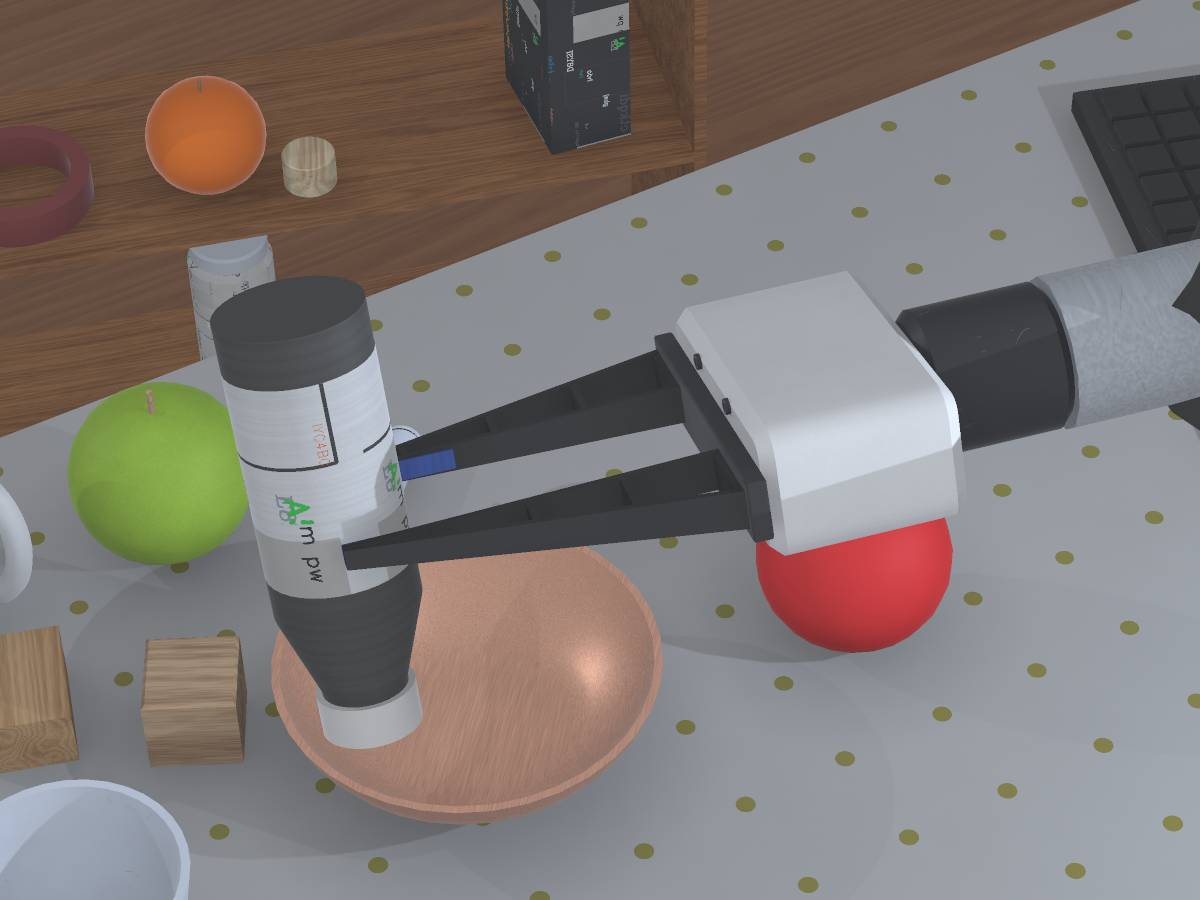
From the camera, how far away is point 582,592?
126.1cm

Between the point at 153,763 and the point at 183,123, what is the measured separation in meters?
1.130

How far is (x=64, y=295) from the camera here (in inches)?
104.24

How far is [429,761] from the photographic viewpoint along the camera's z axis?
1232mm

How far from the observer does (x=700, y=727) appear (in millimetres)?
1246

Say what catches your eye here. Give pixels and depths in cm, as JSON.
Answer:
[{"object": "bottle", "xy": [324, 495], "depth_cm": 95.1}, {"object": "bowl", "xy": [500, 689], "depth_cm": 125.6}]

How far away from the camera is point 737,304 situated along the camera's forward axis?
3.358ft

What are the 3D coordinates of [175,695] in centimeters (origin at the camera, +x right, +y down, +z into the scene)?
(-15.2, 8.8, 121.6)

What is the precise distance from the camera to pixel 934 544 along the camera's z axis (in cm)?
123.8

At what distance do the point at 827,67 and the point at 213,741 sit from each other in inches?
66.70

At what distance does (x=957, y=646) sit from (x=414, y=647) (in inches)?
8.01

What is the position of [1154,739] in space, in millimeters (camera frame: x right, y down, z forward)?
(202, 106, 1238)

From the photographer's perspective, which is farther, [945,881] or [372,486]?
[945,881]

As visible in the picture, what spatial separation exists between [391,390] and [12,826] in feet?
1.018

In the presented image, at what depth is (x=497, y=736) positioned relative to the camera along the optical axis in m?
1.240

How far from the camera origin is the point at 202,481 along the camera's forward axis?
1.269m

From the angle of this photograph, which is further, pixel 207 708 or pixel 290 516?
pixel 207 708

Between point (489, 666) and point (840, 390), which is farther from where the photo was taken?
point (489, 666)
